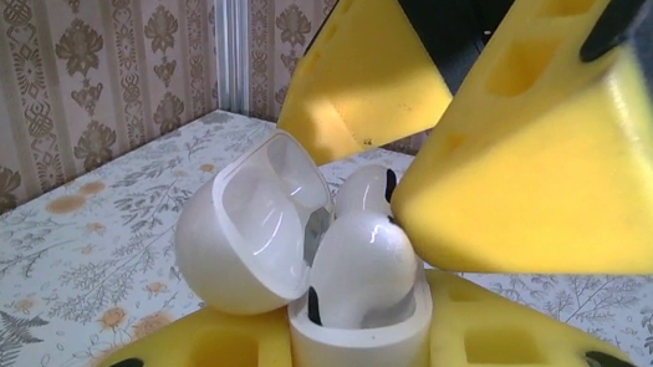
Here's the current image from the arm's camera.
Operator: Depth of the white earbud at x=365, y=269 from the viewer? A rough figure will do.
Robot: ~7 centimeters
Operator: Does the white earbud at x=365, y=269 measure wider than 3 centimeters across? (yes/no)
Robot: no
